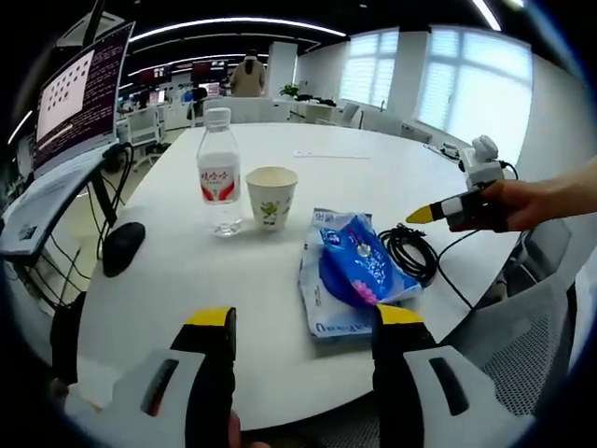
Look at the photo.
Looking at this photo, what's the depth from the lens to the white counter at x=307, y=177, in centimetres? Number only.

45.7

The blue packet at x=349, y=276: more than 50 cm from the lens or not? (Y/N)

N

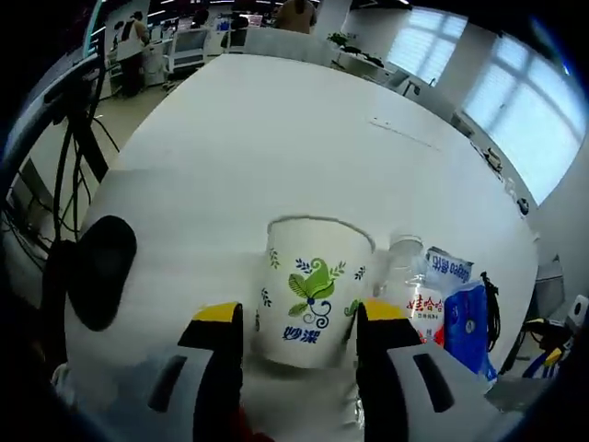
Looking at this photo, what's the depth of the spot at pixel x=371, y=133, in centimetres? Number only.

34.1

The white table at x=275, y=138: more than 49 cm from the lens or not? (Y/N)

N

